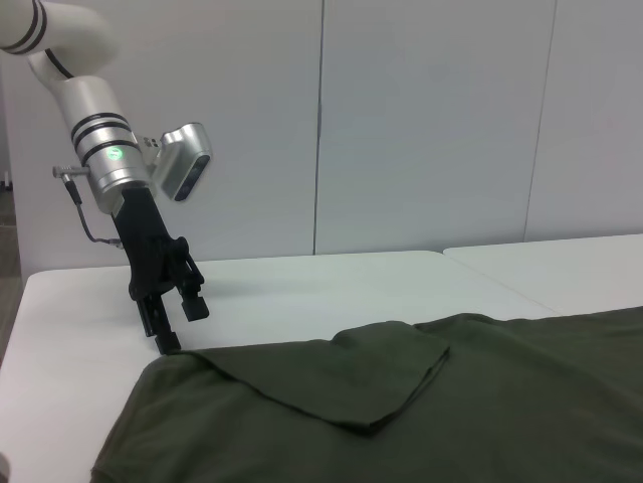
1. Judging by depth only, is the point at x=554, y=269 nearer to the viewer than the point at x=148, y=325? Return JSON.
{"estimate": false}
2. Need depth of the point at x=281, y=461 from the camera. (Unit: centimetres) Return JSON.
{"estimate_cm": 40.9}
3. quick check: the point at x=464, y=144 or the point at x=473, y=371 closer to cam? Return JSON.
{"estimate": "point at x=473, y=371"}
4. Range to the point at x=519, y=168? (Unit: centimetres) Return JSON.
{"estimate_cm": 101.1}
